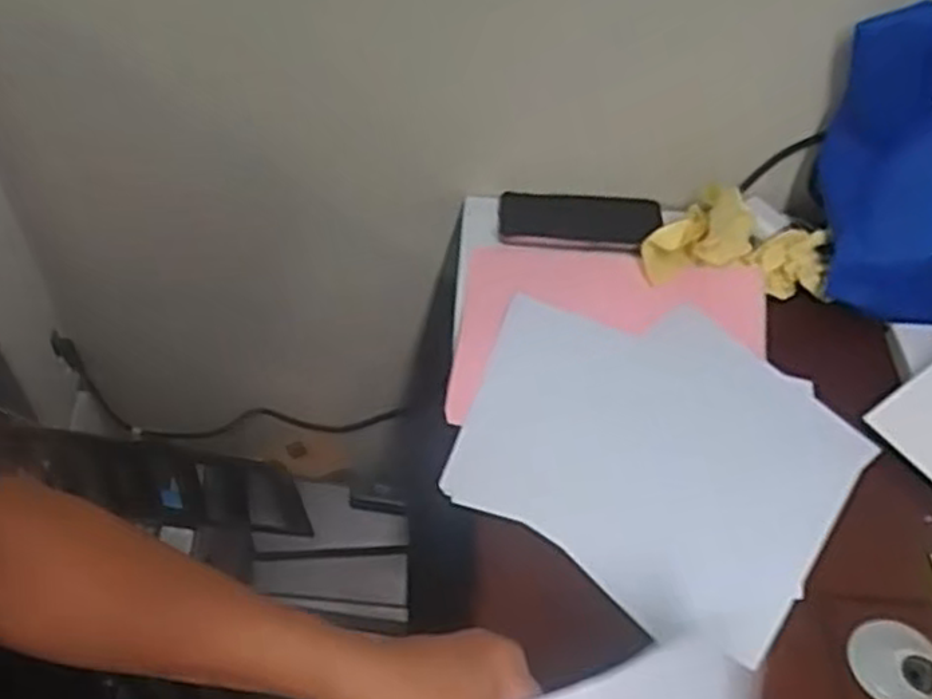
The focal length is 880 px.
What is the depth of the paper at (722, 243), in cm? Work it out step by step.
Opposite edges: (641, 244), (825, 268)
Real size: about 17.8 cm
Size in pixels = sqrt((825 - 641)^2 + (268 - 244)^2) = 186 px
Depth = focal length * real size / size in pixels = 880 * 17.8 / 186 = 84.2 cm
